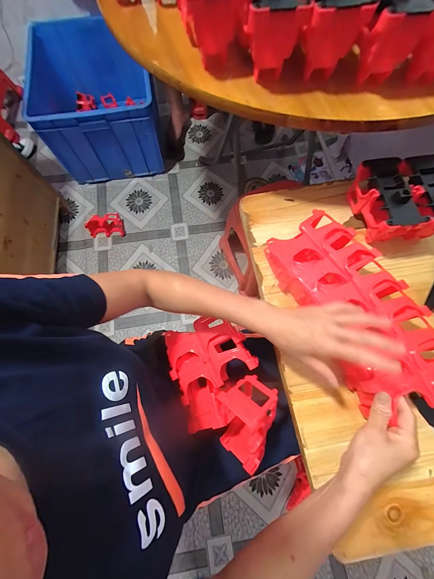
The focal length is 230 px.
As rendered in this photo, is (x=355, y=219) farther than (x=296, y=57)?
Yes

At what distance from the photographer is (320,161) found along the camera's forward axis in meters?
1.249

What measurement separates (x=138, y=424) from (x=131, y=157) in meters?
1.194

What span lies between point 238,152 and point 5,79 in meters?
1.221

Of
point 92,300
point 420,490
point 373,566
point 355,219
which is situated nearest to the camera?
point 92,300

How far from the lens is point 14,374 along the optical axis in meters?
0.180

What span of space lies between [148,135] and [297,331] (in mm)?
1093

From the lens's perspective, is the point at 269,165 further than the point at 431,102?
Yes

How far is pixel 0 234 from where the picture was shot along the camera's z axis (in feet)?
2.575

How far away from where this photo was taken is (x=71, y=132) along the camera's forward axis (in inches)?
37.97

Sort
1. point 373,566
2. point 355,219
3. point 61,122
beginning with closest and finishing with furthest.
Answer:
point 355,219, point 373,566, point 61,122

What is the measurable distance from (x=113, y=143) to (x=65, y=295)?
1.062m

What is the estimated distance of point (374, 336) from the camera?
298 millimetres

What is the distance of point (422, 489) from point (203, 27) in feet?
2.597

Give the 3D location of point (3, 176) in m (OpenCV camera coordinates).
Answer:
(-0.710, -0.375, 0.764)

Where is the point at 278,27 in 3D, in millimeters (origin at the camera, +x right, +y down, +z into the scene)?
(85, -359, 316)

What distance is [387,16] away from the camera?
0.952ft

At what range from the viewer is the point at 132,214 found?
1163 mm

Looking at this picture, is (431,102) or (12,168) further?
(12,168)

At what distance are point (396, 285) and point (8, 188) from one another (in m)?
1.130

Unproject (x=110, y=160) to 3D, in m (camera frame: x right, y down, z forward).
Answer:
(-0.508, -0.614, 1.098)

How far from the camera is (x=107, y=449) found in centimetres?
20.6

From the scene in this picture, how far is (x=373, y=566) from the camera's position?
28.60 inches
